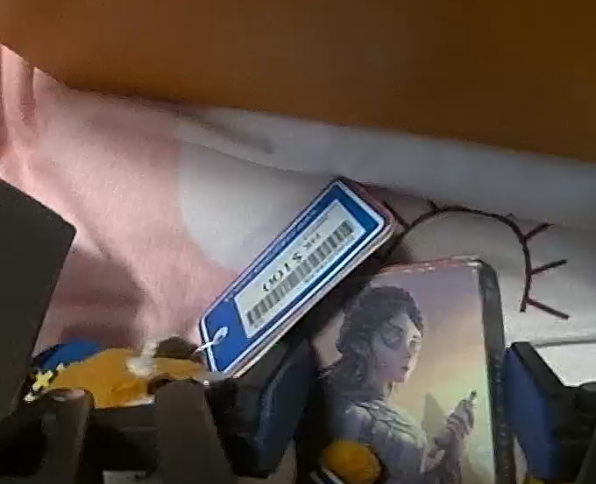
* **point (233, 130) observed depth:** 18.6 centimetres
* **distant one of point (329, 44), point (401, 167):** Point (401, 167)
* **farther item, point (559, 122) vs point (161, 73):** Point (161, 73)
* **point (567, 252) observed depth:** 15.0 centimetres
* **depth to point (226, 336):** 16.6 centimetres
